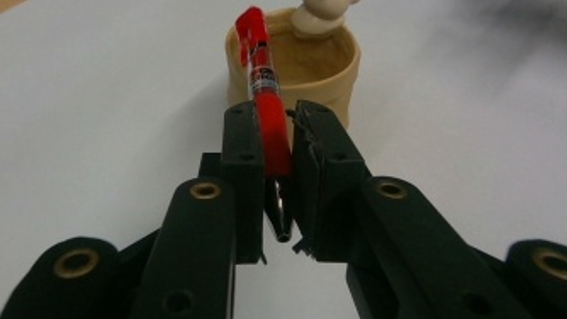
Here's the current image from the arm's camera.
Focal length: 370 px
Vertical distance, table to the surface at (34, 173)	0.0 cm
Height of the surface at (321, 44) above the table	6.0 cm
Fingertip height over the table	12.8 cm
